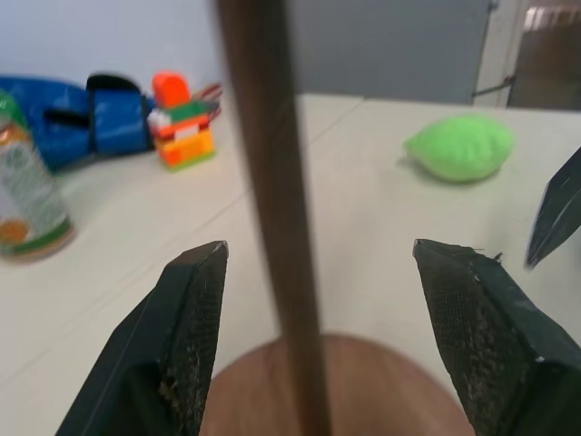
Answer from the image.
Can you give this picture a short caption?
Gripper over a cluttered white table

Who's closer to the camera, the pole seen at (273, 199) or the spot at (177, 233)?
The pole seen at (273, 199).

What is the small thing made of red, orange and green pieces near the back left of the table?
Toy building blocks

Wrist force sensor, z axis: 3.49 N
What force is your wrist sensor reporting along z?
3.49 N

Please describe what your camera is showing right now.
Two dark gripper fingers reach over a pale table with a brown round object and a blurry brown upright bar up close, while a can, a blue item, colorful toy blocks and a bright green object sit farther back.

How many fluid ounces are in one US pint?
16 fluid ounces

